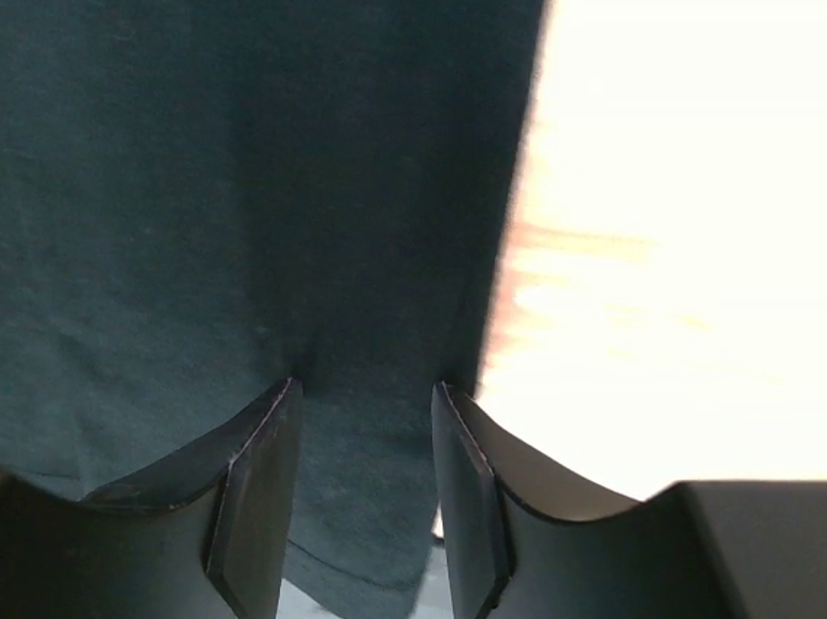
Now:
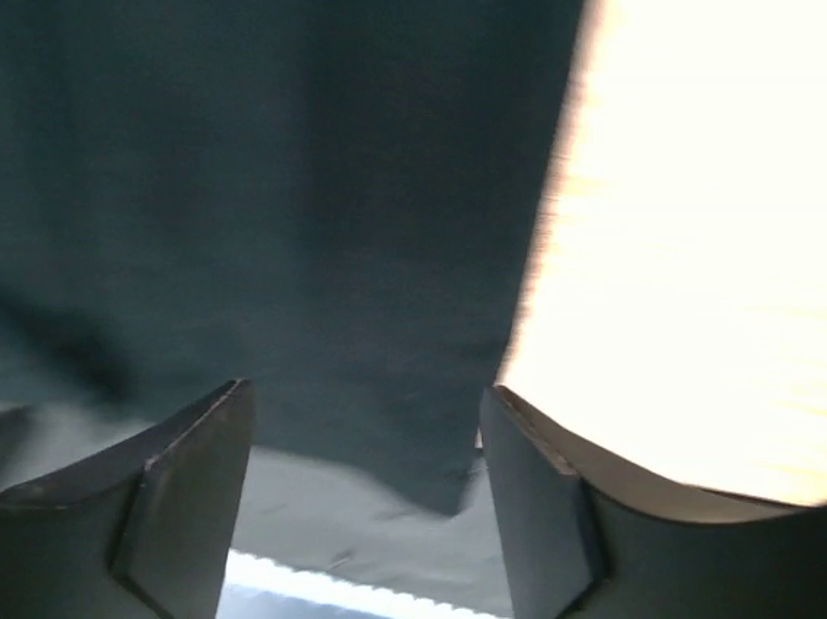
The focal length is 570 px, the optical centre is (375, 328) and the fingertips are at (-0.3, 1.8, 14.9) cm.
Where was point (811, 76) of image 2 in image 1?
out of view
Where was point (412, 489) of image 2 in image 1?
[356, 599]
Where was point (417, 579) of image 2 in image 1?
out of view
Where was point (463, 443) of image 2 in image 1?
[418, 544]
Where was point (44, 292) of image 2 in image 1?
out of view
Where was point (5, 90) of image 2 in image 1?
out of view
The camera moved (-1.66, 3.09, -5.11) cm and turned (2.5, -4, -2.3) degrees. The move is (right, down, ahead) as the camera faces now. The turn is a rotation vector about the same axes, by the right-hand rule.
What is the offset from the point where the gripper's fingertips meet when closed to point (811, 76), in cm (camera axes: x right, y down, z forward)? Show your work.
Same point in image 1: out of view, so can't triangulate
Estimated depth ~ 14.5 cm
Right of the camera ~ 11.3 cm
Down from the camera ~ -6.5 cm
From the fingertips = (right, down, depth) - fingertips = (11.3, -6.5, 14.5) - (-0.3, 1.8, 14.9) = (11.6, -8.3, -0.4) cm
Is that point where the fingertips would close? no
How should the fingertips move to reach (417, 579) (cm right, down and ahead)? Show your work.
Same point in image 1: out of view, so can't triangulate
Estimated depth ~ 28.2 cm
Right of the camera = (x - centre x) * depth / focal length = (417 - 375) * 28.2 / 570 = 2.1 cm
Down from the camera = (y - centre y) * depth / focal length = (579 - 328) * 28.2 / 570 = 12.4 cm
From the fingertips = (right, down, depth) - fingertips = (2.1, 12.4, 28.2) - (-0.3, 1.8, 14.9) = (2.4, 10.6, 13.3) cm
Is that point where the fingertips would close? no
